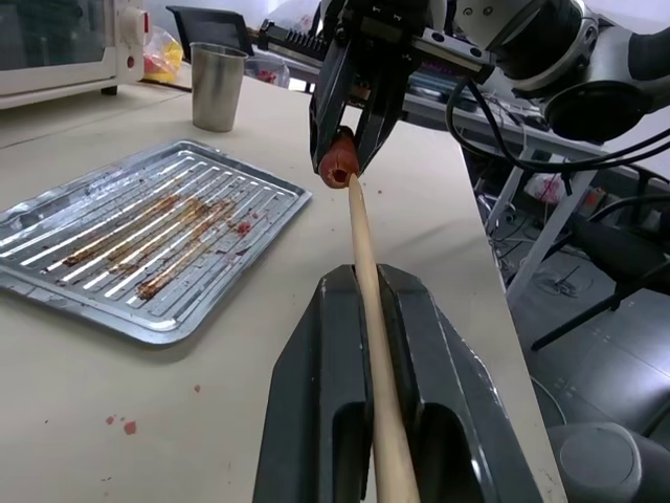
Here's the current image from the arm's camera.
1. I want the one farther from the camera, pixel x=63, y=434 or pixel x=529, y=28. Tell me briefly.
It would be pixel x=529, y=28.
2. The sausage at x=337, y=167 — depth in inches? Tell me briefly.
Approximately 6.6 inches.
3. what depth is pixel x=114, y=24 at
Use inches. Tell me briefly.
Close to 18.2 inches.
